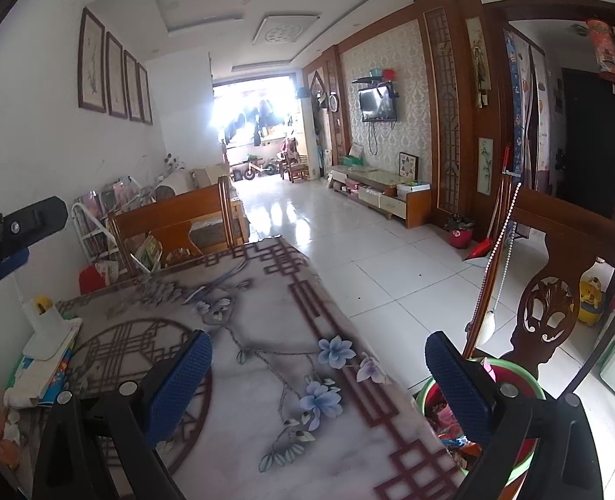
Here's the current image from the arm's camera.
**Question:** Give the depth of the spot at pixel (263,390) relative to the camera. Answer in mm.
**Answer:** About 331 mm.

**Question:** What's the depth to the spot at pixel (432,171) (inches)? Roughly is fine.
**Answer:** About 93 in.

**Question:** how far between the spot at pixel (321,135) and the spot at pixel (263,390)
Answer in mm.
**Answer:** About 5030 mm.

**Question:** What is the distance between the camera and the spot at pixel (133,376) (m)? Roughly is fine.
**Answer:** About 0.36 m.

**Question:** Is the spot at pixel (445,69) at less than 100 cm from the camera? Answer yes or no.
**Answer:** No.

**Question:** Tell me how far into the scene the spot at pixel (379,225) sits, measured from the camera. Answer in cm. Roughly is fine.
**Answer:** About 269 cm.

